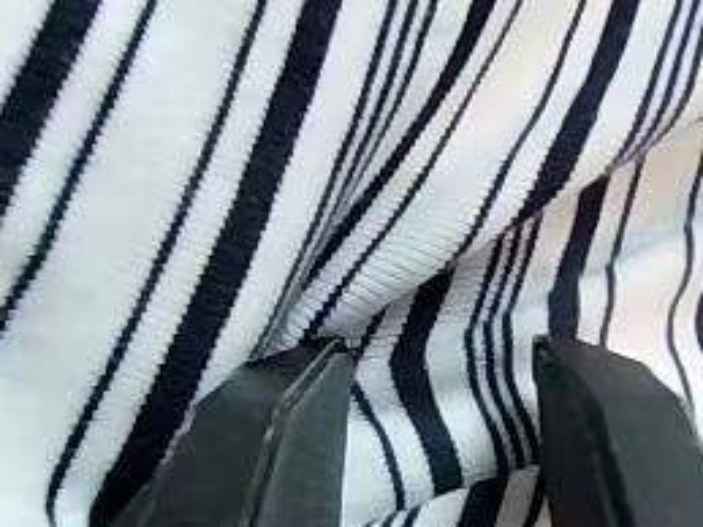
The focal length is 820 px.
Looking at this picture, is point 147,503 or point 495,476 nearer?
point 147,503

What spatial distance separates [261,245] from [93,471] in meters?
0.028

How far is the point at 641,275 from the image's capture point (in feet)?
0.360

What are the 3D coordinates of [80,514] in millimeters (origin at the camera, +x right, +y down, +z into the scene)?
(-26, 25, 84)

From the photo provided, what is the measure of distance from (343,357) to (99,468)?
27mm

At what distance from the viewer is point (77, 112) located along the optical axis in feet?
0.269

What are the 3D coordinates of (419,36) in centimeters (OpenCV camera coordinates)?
(0.8, -2.5, 9.2)

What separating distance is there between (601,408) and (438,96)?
4.1 centimetres

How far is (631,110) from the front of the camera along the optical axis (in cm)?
10.1

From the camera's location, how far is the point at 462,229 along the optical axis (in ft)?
0.318

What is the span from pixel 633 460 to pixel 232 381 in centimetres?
3.8

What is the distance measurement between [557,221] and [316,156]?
34 millimetres

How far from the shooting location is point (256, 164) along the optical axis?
88 millimetres

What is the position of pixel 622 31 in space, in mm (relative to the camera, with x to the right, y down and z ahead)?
(33, -28, 99)

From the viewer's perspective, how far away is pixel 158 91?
8.4 cm

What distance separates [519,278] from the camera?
10.4cm

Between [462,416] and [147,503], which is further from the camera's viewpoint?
[462,416]

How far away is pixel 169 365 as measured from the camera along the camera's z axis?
0.287ft

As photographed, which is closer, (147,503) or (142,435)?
(147,503)

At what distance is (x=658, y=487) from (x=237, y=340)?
4.6 centimetres

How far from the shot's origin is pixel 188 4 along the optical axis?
84 mm
